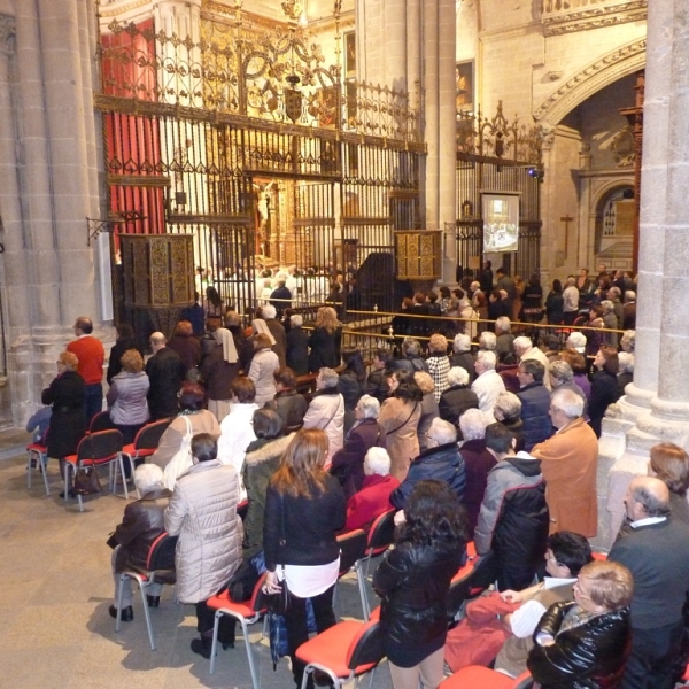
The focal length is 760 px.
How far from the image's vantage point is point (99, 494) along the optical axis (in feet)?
23.9

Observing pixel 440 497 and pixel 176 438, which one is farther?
pixel 176 438

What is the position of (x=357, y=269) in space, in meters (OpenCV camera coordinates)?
(0.25, -1.43, 14.39)

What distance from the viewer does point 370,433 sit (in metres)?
5.39

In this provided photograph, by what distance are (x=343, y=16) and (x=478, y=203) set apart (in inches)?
361

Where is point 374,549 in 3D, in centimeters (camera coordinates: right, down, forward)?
(19, 129, 477)

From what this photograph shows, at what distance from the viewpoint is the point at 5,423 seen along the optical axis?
9.30 metres

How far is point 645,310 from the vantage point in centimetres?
538

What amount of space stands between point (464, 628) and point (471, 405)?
9.41ft

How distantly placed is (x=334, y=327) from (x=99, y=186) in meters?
3.47

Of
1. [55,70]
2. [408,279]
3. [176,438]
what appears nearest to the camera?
[176,438]

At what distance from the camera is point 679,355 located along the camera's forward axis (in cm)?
501

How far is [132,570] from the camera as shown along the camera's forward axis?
184 inches

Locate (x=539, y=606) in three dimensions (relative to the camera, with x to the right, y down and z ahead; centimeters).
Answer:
(82, 110, 318)

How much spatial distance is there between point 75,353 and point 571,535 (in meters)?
6.30

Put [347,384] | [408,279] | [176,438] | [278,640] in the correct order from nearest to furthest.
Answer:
[278,640] → [176,438] → [347,384] → [408,279]

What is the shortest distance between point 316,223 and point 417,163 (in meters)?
3.00

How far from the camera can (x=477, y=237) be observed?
17.4 meters

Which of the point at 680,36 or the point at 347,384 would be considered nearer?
the point at 680,36

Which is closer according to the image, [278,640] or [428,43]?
[278,640]

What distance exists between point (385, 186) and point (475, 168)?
4.33 m

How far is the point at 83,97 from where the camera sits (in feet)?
29.8

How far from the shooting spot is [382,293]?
14828mm
